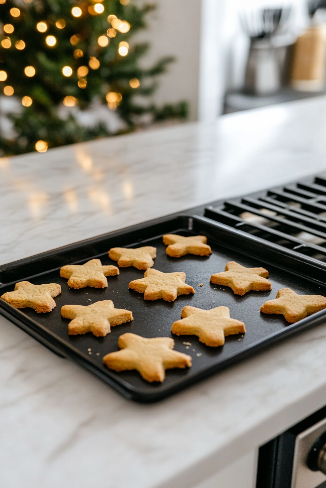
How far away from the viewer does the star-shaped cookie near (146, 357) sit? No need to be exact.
about 675 mm
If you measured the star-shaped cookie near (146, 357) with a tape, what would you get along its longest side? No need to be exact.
about 72 mm
